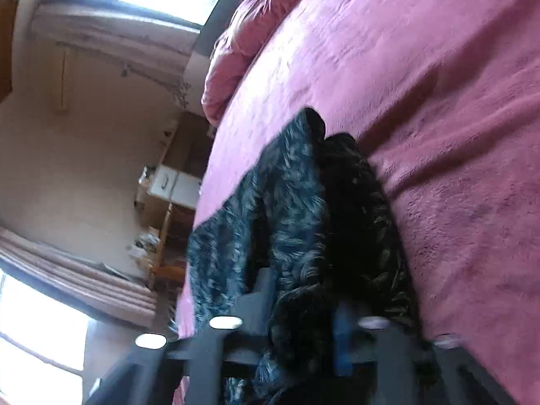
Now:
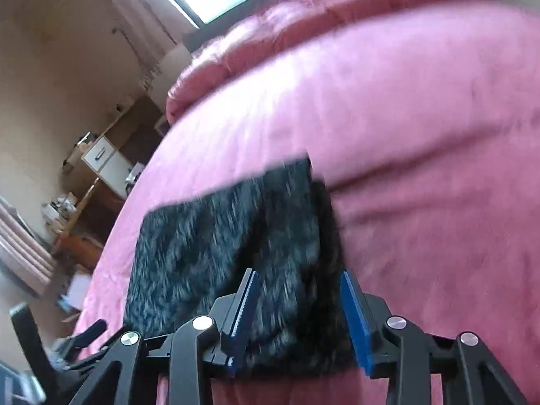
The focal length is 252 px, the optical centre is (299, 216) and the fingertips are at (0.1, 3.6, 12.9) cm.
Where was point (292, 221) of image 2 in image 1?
[294, 206]
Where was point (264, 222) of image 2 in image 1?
[265, 220]
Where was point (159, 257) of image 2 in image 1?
[200, 283]
